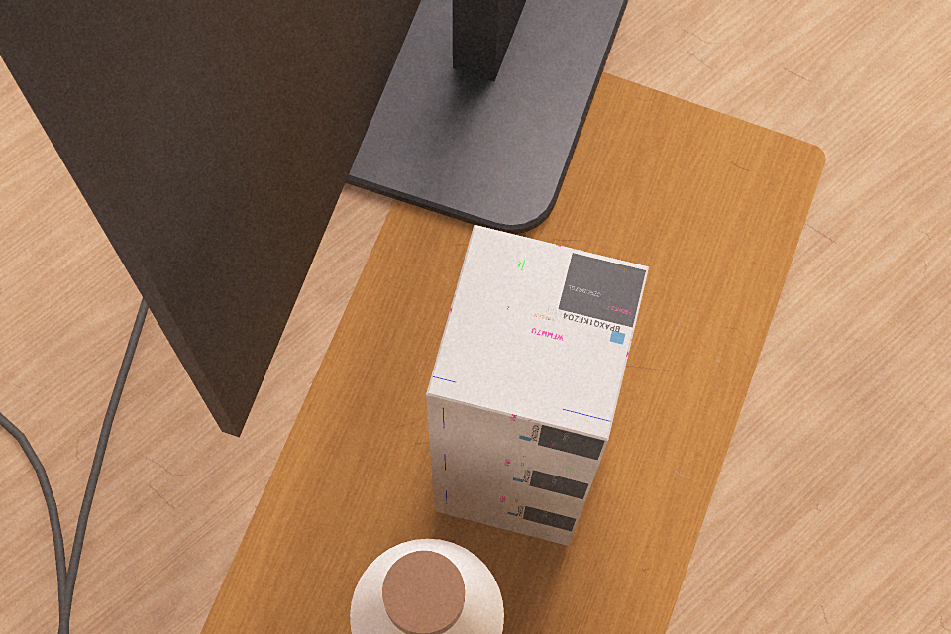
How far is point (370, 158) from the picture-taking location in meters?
0.792

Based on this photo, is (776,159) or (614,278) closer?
(614,278)

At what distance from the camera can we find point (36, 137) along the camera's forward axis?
0.807 m

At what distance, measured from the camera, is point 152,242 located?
1.389 ft

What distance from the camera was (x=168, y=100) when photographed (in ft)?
1.311

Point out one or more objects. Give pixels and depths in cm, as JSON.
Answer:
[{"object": "box", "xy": [528, 381], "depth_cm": 54.2}]

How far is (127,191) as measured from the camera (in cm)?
39.1

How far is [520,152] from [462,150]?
32 mm

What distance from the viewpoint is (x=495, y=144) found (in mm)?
796

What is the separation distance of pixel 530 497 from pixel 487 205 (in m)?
0.193

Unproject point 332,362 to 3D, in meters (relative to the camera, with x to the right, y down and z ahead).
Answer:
(-0.075, 0.024, 0.763)

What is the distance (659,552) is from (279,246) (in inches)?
10.88

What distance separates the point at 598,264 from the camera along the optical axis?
55.9 cm

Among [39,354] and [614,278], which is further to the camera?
[39,354]

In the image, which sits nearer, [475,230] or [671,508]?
[475,230]

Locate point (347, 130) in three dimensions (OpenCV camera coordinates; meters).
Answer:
(-0.055, -0.080, 0.618)

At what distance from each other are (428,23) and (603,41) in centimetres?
10.0

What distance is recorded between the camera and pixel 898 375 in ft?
2.511
